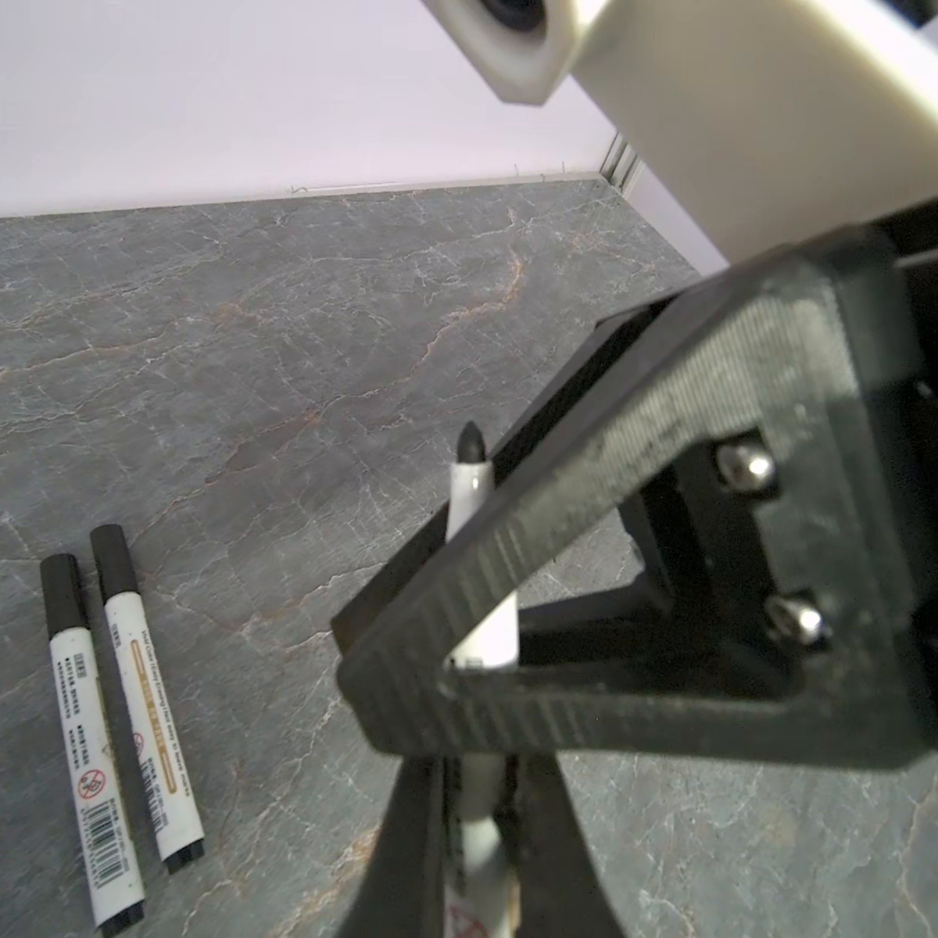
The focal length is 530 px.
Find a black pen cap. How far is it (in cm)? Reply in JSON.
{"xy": [109, 545], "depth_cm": 23.8}
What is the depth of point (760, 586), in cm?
7.1
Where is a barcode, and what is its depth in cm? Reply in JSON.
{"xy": [99, 818], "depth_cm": 18.7}
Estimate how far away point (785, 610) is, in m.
0.07
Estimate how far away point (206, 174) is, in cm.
40.3
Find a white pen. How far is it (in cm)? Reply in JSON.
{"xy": [474, 783], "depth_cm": 8.3}
